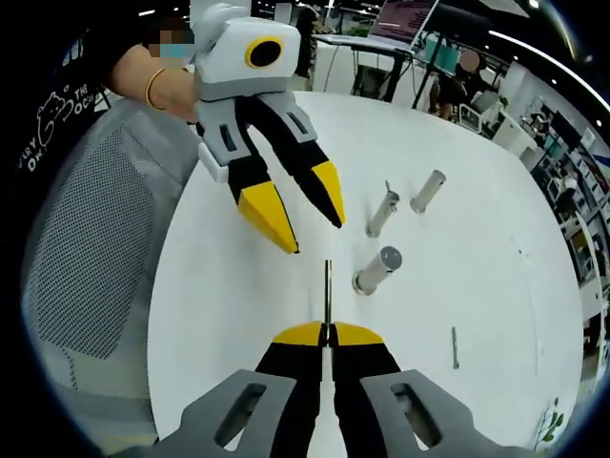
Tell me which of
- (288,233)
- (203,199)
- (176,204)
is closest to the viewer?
(288,233)

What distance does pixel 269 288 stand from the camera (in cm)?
18.2

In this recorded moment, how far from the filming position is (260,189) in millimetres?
113

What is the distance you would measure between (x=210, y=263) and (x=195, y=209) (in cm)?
8.0

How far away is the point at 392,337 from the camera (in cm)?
16.7

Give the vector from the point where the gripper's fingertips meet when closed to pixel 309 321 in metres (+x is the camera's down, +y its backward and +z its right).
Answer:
(0.018, -0.044, -0.012)

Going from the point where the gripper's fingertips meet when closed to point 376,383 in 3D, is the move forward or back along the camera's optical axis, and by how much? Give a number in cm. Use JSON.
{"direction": "back", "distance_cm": 7.6}

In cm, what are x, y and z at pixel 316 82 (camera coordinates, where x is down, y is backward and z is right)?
(-145.2, -156.2, -0.9)

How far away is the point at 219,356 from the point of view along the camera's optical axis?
0.463 ft

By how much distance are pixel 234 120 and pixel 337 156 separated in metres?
0.200

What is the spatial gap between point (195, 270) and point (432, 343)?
25.9 centimetres

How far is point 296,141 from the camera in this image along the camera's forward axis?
0.453 feet

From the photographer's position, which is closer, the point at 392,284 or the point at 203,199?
the point at 392,284

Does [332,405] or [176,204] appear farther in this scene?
[176,204]

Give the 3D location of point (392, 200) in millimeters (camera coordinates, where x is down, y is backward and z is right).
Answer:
(-28, -172, 67)

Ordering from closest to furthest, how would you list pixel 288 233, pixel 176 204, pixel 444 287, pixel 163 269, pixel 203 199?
pixel 288 233
pixel 163 269
pixel 444 287
pixel 203 199
pixel 176 204

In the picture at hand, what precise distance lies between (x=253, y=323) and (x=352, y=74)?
2010 millimetres

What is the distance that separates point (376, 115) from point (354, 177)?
247 millimetres

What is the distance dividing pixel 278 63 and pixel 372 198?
19.5 centimetres

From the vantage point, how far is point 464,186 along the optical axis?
304 millimetres

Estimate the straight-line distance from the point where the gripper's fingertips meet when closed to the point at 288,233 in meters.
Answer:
0.065

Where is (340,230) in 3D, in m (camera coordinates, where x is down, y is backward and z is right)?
(-0.002, -0.224, 0.025)

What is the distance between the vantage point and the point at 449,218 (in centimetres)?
25.5

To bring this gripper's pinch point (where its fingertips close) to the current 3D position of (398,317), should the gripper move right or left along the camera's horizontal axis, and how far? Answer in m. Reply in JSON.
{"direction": "right", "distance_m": 0.077}

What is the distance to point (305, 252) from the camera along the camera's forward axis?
205mm

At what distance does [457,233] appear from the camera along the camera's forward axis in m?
0.242

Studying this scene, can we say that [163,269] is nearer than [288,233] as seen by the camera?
No
